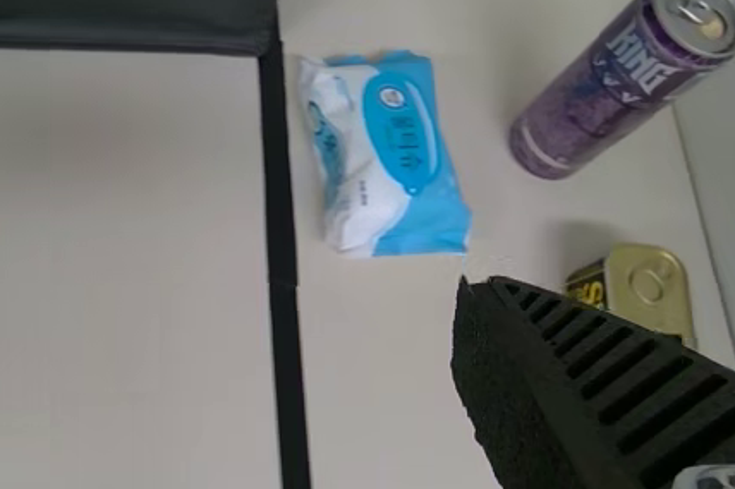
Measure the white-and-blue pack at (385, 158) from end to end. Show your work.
Physical size ≈ 12.3 cm
Opposite edges: (369, 61), (402, 252)
Apparent size = √((402 - 369)² + (252 - 61)²) = 194 px
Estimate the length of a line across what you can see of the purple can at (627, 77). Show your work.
Physical size ≈ 5.2 cm
Opposite edges: (594, 43), (659, 109)
Apparent size = √((659 - 594)² + (109 - 43)²) = 93 px
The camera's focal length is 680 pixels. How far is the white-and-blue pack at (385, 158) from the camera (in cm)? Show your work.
Depth = focal length × physical size / apparent size = 680 × 12.3 / 194 = 43.1 cm
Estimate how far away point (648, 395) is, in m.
0.082
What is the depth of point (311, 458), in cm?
39.1
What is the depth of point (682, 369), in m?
0.084
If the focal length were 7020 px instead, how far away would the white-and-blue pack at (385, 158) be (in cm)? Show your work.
Depth = focal length × physical size / apparent size = 7020 × 12.3 / 194 = 445.1 cm
